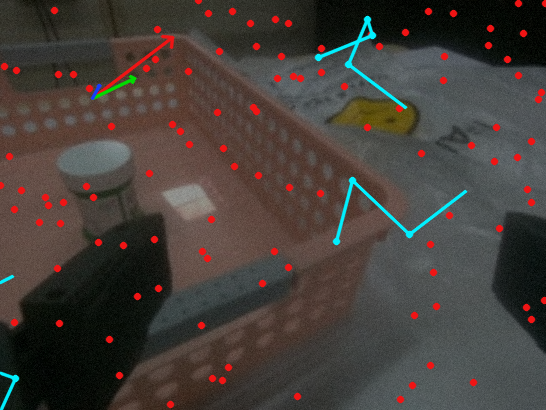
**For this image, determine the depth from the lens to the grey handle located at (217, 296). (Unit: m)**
The grey handle located at (217, 296) appears at a camera distance of 0.115 metres.

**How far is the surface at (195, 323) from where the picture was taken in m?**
From the viewpoint of this photo, the surface at (195, 323) is 0.113 metres away.

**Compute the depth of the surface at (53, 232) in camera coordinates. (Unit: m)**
The surface at (53, 232) lies at roughly 0.253 metres from the camera.

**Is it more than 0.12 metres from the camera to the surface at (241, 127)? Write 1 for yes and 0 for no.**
1

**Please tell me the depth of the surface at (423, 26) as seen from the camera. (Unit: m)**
Along the camera's viewing axis, the surface at (423, 26) is 1.227 metres out.

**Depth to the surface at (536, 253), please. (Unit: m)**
Along the camera's viewing axis, the surface at (536, 253) is 0.075 metres out.

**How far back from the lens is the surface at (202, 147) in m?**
The range from the camera to the surface at (202, 147) is 0.341 metres.

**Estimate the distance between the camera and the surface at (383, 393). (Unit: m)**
Measured from the camera, the surface at (383, 393) is 0.175 metres away.

